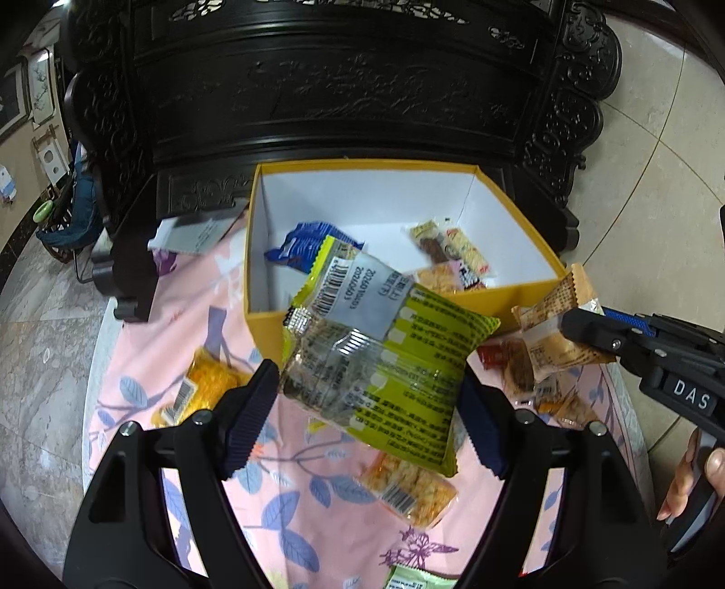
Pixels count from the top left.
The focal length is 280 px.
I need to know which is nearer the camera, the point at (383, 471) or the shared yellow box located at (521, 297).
The point at (383, 471).

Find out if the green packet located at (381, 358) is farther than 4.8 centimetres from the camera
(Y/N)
Y.

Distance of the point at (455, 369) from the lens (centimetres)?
Roughly 9.8 centimetres.

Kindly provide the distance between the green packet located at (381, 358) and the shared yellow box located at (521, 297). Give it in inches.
Roughly 8.3 inches.

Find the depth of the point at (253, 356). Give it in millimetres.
Roughly 281 millimetres.

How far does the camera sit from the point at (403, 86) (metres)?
Roughly 0.315 metres.

